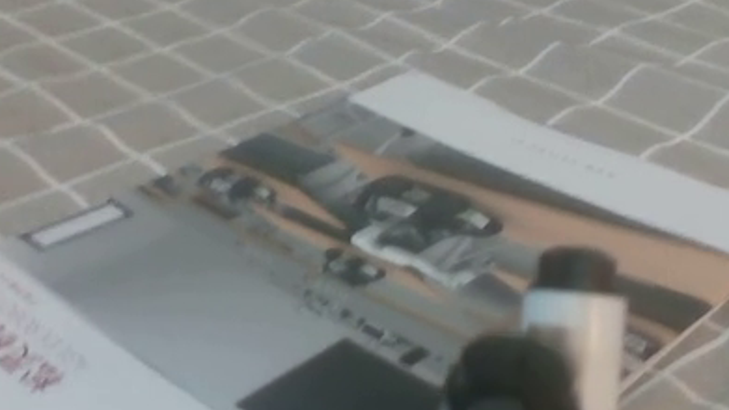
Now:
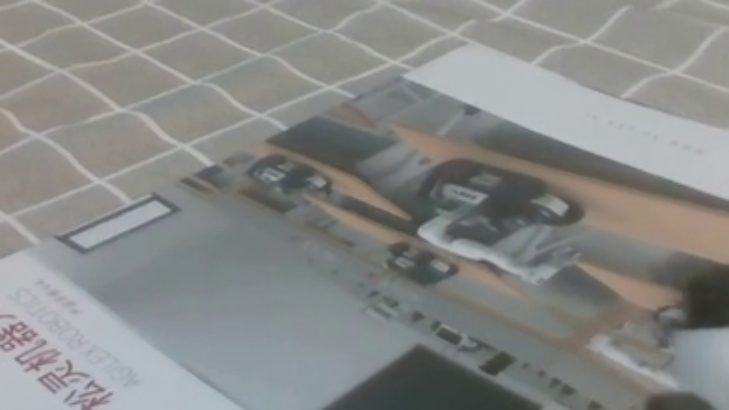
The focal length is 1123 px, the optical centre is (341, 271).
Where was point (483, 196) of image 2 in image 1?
[413, 209]
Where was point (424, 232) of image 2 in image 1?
[357, 239]
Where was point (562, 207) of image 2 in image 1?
[483, 221]
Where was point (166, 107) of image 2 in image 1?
[125, 120]
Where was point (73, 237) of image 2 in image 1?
[33, 236]
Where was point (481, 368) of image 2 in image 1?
[400, 359]
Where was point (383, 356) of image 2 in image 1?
[312, 348]
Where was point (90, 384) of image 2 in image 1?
[43, 366]
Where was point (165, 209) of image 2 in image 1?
[119, 213]
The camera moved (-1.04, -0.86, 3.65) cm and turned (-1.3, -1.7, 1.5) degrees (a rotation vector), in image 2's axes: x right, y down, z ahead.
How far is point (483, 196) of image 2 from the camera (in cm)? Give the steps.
Same point in image 1: (413, 209)
Lens distortion: small
Without the rotation = (413, 209) rotated by (1.3, 1.7, -1.5) degrees = (445, 181)
Shift in x = 445 - 483 = -38 px
Pixels from centre = 445 - 341 = 104 px
Depth = (focal length * move right - pixels from centre * move ahead) / shift = (1123 * (-1.04) - 104 * 3.65) / (-38) = (-1167.92 - 379.6) / (-38) = -1547.52 / (-38) = 40.7 cm
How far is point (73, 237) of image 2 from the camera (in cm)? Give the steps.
Same point in image 1: (33, 236)
Lens distortion: small
Without the rotation = (33, 236) rotated by (1.3, 1.7, -1.5) degrees = (67, 218)
Shift in y = 218 - 237 = -19 px
Pixels from centre = 218 - 271 = -53 px
Depth = (focal length * move down - pixels from centre * move ahead) / shift = (1123 * (-0.86) - (-53) * 3.65) / (-19) = (-965.78 - (-193.45)) / (-19) = -772.33 / (-19) = 40.6 cm
